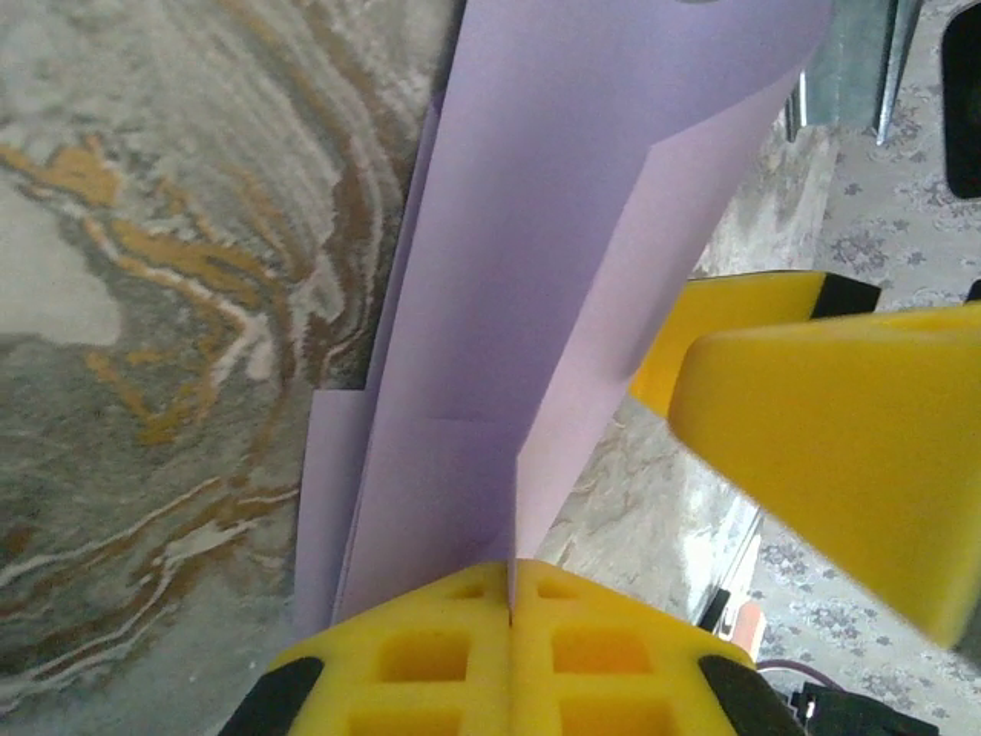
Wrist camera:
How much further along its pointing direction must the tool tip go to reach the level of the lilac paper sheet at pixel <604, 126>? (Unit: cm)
approximately 3.7cm

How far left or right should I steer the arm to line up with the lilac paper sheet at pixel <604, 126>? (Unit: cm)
right by 1.6cm

